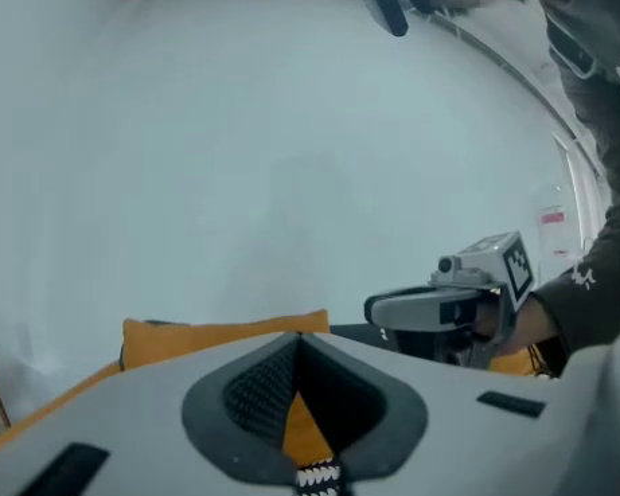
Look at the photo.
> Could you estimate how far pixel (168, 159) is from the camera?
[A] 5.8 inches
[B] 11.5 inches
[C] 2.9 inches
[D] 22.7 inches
[D] 22.7 inches
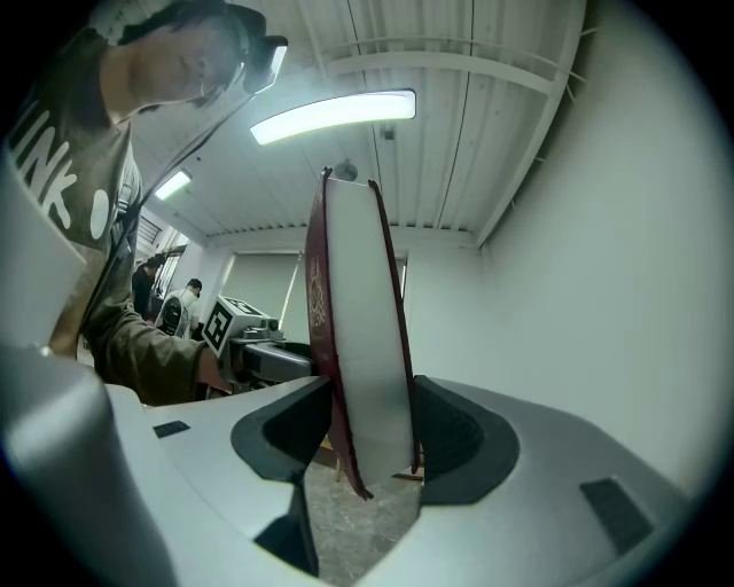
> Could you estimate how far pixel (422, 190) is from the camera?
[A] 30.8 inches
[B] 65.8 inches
[B] 65.8 inches
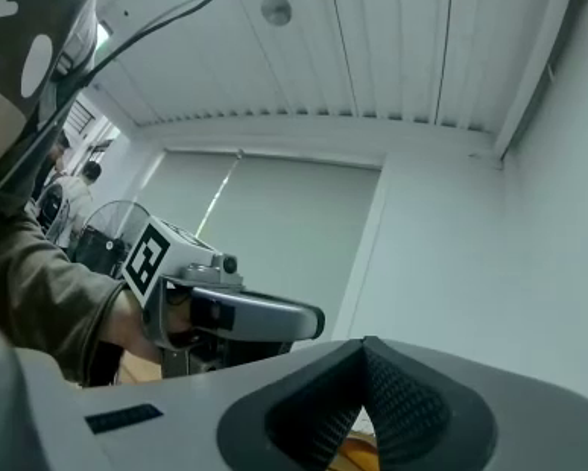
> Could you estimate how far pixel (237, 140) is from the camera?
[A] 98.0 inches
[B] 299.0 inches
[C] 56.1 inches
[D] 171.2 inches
[A] 98.0 inches
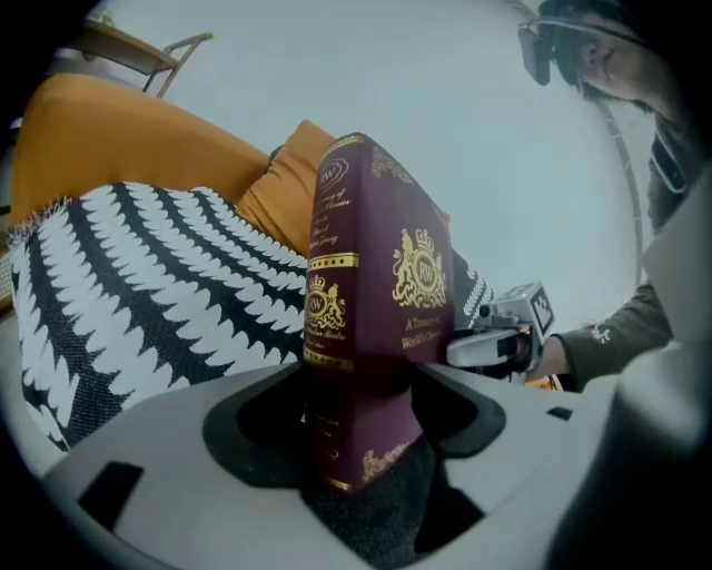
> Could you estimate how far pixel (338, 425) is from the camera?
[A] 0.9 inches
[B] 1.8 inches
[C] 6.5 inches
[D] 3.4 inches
[D] 3.4 inches
